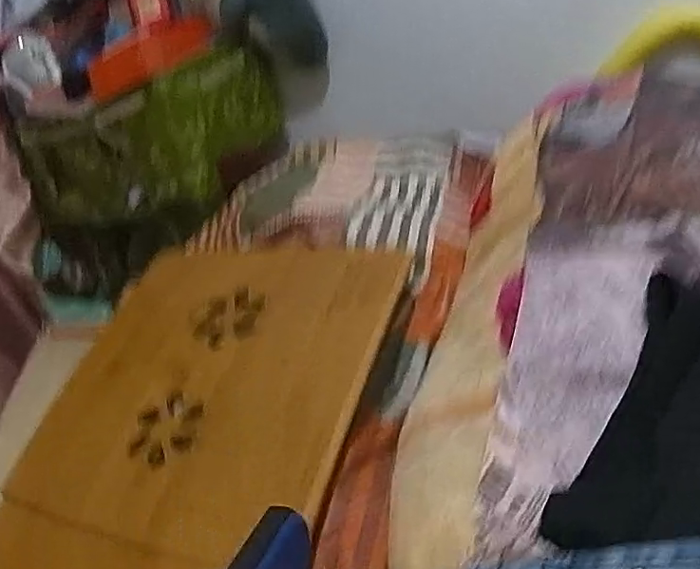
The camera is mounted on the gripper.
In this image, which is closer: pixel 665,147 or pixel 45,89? Pretty sure it's pixel 665,147.
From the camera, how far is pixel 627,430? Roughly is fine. Close to 13in.
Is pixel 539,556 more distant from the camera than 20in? no
